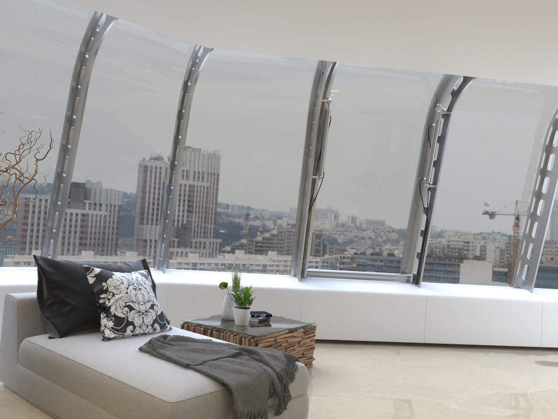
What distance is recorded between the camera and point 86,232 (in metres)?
5.31

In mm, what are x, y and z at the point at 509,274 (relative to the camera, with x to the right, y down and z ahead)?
(3127, 882, 6547)

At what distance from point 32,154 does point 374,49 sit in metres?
3.41

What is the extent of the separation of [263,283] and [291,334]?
1429 mm

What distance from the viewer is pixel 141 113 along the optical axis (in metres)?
5.29

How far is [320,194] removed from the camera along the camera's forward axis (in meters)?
5.98

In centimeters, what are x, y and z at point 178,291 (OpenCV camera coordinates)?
(-114, 93, 550)

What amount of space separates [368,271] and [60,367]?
403cm

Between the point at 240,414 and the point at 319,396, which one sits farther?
the point at 319,396

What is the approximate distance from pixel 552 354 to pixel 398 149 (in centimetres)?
315

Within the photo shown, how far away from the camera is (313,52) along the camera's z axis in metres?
4.33

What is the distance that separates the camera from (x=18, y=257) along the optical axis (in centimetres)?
497

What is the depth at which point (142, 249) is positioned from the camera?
5786 mm

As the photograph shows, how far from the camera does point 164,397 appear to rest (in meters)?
2.43

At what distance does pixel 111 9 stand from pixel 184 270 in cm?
323

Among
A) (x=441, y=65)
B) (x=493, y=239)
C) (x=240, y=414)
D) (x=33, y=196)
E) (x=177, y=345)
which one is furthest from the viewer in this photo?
(x=493, y=239)

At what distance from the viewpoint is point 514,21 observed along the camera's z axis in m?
3.49

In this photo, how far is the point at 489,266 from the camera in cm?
648

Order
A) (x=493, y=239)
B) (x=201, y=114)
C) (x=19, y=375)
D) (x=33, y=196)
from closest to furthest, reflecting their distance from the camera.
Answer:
(x=19, y=375) → (x=33, y=196) → (x=201, y=114) → (x=493, y=239)

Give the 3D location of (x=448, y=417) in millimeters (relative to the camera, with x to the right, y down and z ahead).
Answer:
(1248, 1529, 3564)

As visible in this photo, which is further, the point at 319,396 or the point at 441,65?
the point at 441,65

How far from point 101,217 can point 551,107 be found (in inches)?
216

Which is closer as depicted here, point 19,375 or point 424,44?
point 19,375
